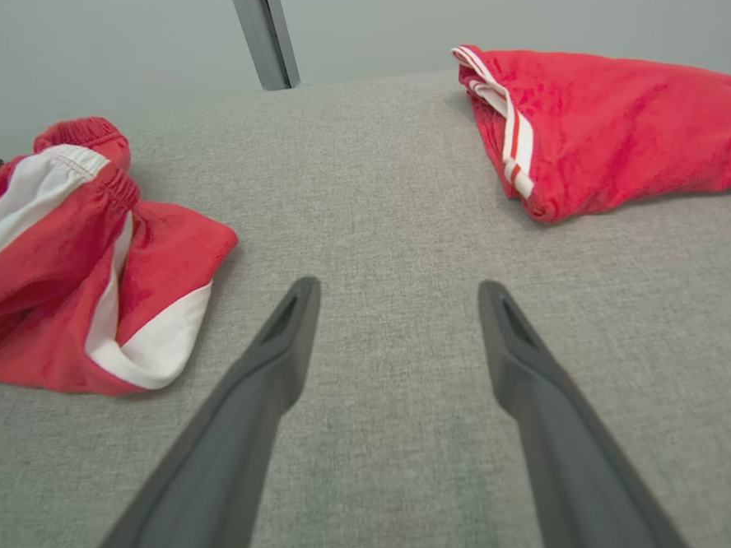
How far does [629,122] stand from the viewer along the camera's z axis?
21.6cm

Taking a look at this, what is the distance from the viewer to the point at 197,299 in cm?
18.6

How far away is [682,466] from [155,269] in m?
0.227

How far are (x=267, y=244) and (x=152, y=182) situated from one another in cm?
11.6

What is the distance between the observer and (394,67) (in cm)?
62.3

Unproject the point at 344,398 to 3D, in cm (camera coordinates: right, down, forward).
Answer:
(-0.8, 5.0, 16.3)

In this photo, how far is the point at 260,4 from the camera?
1.888ft

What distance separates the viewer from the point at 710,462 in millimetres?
129

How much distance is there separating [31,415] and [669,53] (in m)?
0.849

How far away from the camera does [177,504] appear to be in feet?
0.188

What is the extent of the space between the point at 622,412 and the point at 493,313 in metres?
0.096

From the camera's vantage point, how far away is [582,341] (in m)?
0.164

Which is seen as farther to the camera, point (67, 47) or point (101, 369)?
point (67, 47)

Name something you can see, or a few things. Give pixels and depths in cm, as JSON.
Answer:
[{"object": "shorts", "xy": [19, 249], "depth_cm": 16.4}]

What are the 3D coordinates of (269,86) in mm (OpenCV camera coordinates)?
(-153, -302, 654)

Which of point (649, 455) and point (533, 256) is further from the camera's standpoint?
point (533, 256)

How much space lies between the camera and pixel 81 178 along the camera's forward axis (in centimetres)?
17.9

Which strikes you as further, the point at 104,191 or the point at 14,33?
the point at 14,33
